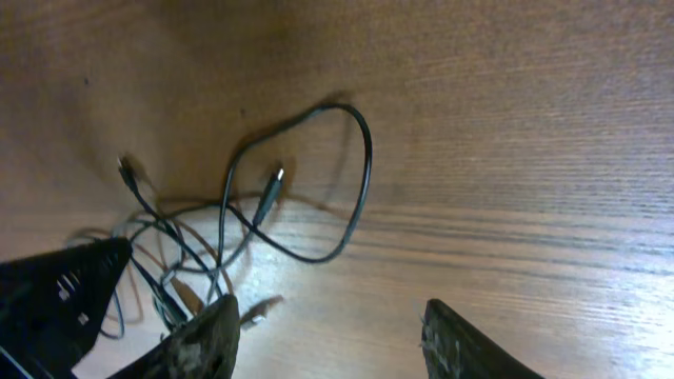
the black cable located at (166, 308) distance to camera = 0.32 metres
